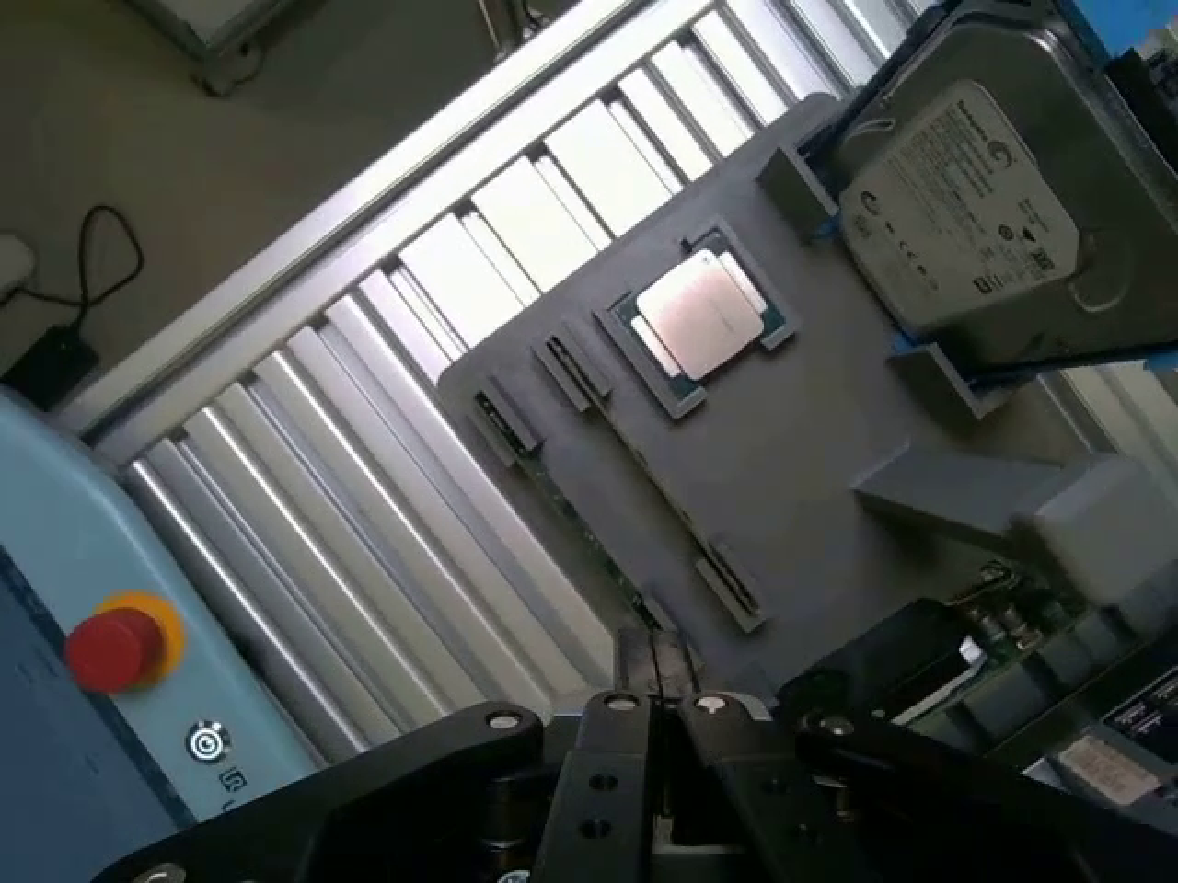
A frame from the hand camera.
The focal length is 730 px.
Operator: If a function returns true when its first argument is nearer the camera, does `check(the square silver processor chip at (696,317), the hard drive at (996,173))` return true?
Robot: No.
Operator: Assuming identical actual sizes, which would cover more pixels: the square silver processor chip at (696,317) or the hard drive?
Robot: The hard drive.
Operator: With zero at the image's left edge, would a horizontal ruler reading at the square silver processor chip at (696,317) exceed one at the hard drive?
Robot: No.
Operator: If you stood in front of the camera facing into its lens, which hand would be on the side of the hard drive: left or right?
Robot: Left.
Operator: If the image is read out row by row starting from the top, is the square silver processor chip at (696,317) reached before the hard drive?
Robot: No.
